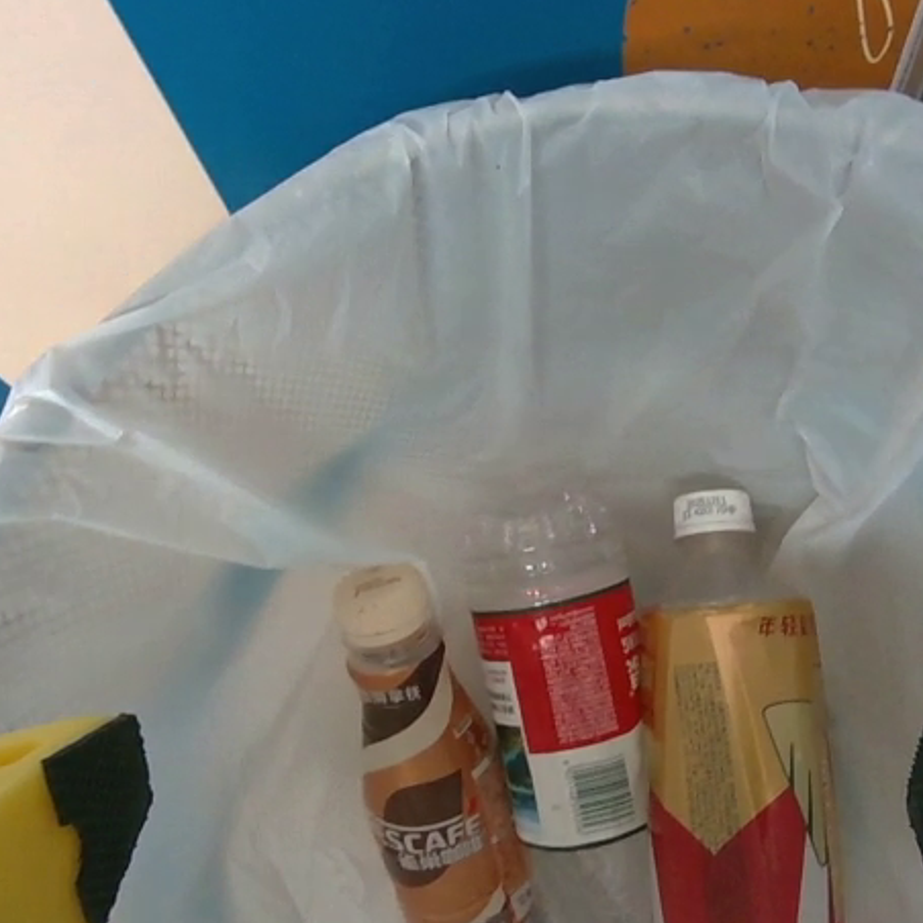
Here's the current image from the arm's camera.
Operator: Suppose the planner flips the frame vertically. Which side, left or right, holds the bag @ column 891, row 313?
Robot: Right
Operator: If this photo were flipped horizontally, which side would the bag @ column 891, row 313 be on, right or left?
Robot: Left
